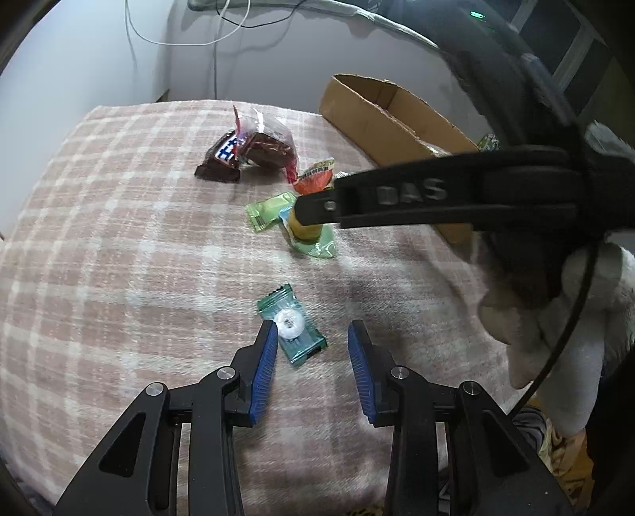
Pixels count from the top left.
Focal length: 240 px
depth to the spot at pixel (482, 342) (cm): 17.7
the spot at pixel (120, 339) depth from viewpoint (cm): 10.6
depth of the spot at pixel (242, 306) (cm): 14.0
depth reading for the spot at pixel (253, 76) (cm): 50.8
camera range to the spot at pixel (457, 366) (cm): 15.9
farther from lens, the spot at pixel (295, 453) or the spot at pixel (176, 285): spot at pixel (176, 285)
Euclidean distance the spot at pixel (242, 306) to the spot at pixel (253, 76) (cm): 66.2
the spot at pixel (482, 342) to the spot at pixel (120, 339) dist (cm): 27.9
